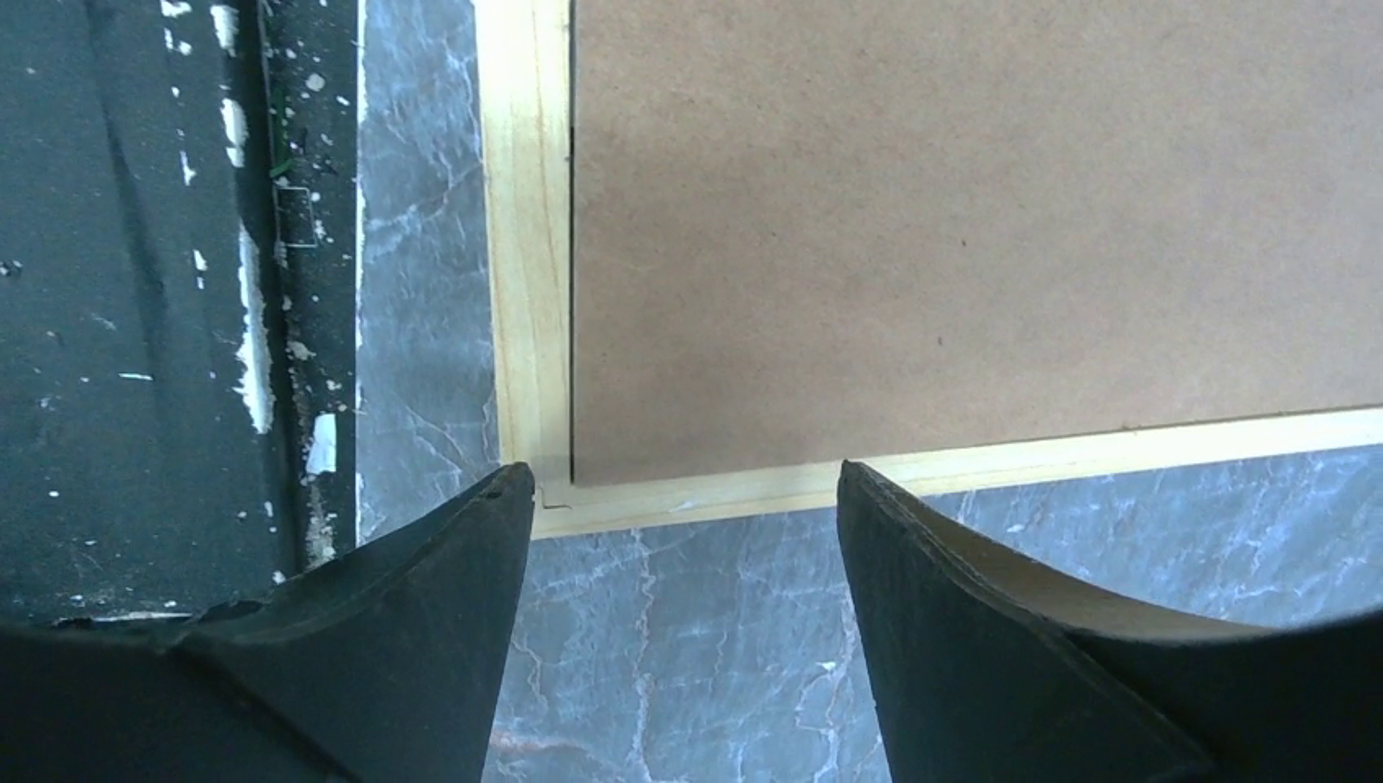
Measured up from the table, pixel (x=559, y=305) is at 0.0 inches.
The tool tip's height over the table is 1.1 inches.
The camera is 5.7 inches above the table.
